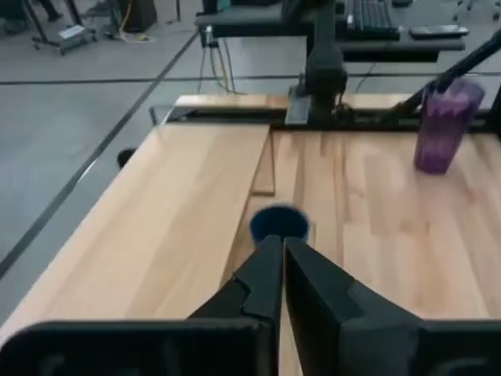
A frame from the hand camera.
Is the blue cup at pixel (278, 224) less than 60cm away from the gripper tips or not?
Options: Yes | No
Yes
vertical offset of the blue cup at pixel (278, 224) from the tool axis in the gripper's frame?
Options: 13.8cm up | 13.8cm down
13.8cm down
